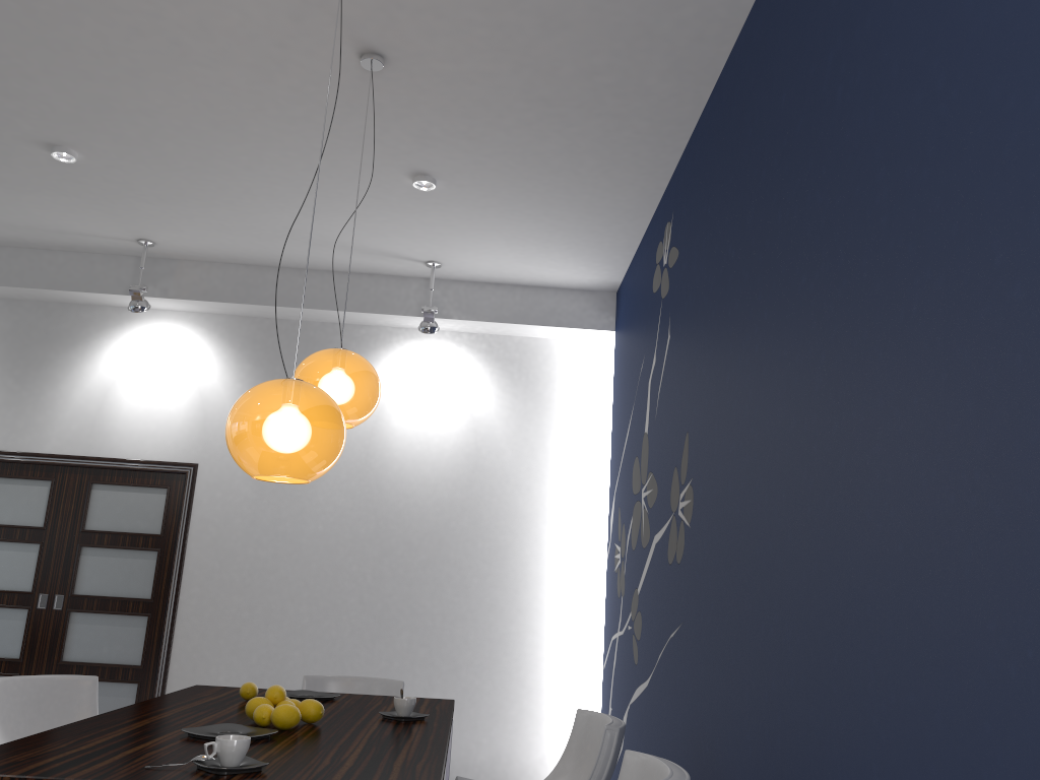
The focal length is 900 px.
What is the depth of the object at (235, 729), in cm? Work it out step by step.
Endpoints: (183, 731), (277, 731)
Actual size ≈ 27.5 cm
Apparent size = 277 − 183 = 94 px
Depth = focal length × actual size ÷ apparent size = 900 × 27.5 ÷ 94 = 263.3 cm
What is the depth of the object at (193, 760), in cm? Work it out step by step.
Endpoints: (146, 769), (210, 756)
Actual size ≈ 15.4 cm
Apparent size = √((210 − 146)² + (769 − 756)²) = 65 px
Depth = focal length × actual size ÷ apparent size = 900 × 15.4 ÷ 65 = 213.2 cm
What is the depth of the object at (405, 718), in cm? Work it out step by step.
Endpoints: (380, 715), (427, 717)
Actual size ≈ 17.0 cm
Apparent size = √((427 − 380)² + (717 − 715)²) = 47 px
Depth = focal length × actual size ÷ apparent size = 900 × 17.0 ÷ 47 = 325.5 cm
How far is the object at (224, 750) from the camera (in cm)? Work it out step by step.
Endpoints: (204, 747), (249, 747)
Actual size ≈ 10.8 cm
Apparent size = 249 − 204 = 45 px
Depth = focal length × actual size ÷ apparent size = 900 × 10.8 ÷ 45 = 216.0 cm
